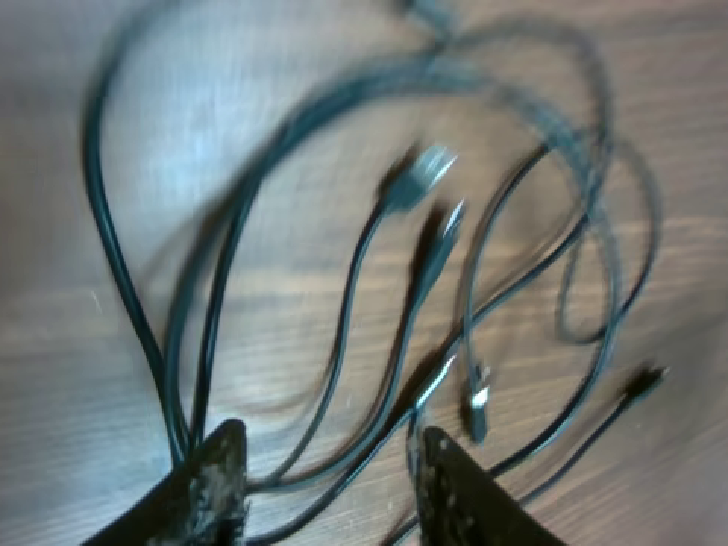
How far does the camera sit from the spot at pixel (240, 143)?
about 18.0 cm

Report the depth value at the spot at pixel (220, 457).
about 7.4 cm

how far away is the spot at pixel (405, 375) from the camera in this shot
about 23.9 cm

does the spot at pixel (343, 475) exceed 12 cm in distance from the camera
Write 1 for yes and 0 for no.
1

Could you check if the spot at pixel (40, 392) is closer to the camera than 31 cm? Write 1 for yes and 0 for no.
1

